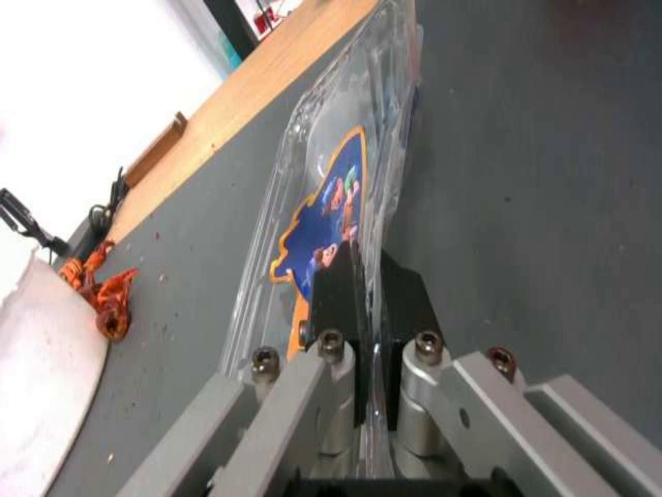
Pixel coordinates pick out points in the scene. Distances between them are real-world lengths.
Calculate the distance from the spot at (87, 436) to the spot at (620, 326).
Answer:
About 14.1 inches apart.
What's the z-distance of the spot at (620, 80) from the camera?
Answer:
That's 5.5 inches.
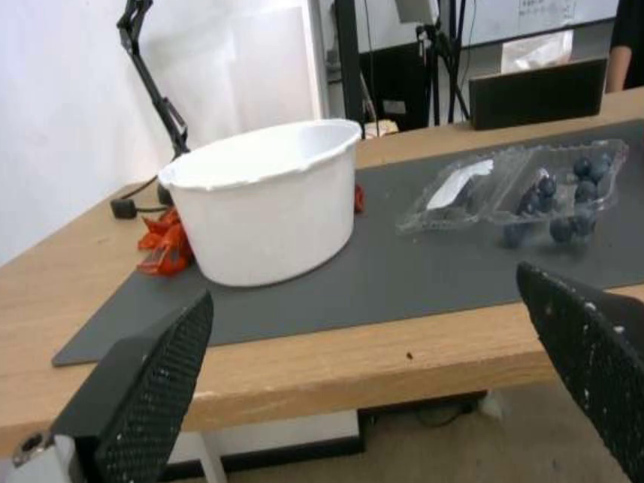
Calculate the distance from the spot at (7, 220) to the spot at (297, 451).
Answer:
About 36.2 inches apart.
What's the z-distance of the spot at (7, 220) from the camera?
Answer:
That's 36.6 inches.
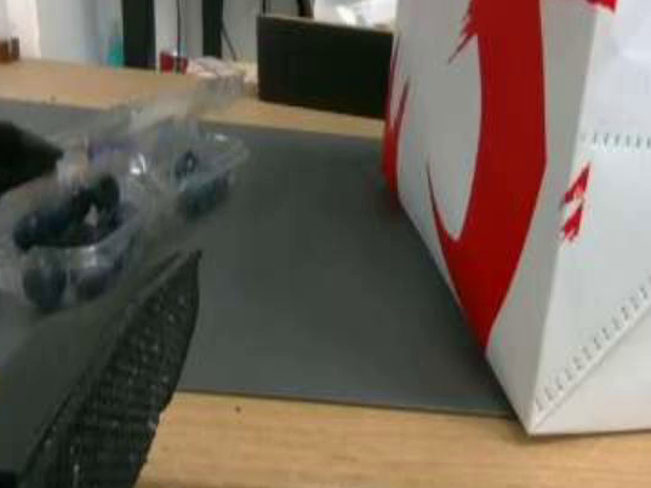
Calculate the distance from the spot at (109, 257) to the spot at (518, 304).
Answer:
About 7.9 inches apart.
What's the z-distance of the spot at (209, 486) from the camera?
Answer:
That's 8.6 inches.
